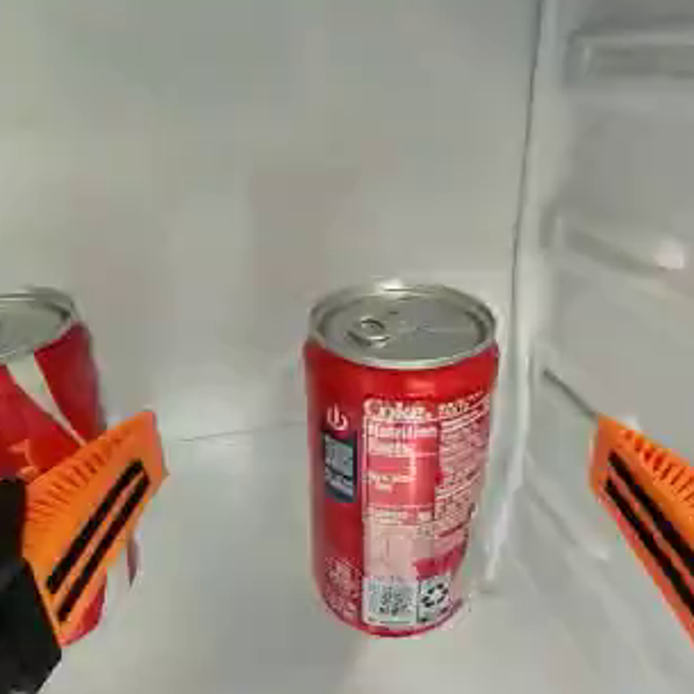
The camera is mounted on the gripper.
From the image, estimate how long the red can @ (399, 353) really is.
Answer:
I'd say 110 mm.
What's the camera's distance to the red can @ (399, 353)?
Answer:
Its depth is about 142 mm.
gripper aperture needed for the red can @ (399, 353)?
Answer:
The red can @ (399, 353): about 50 mm.
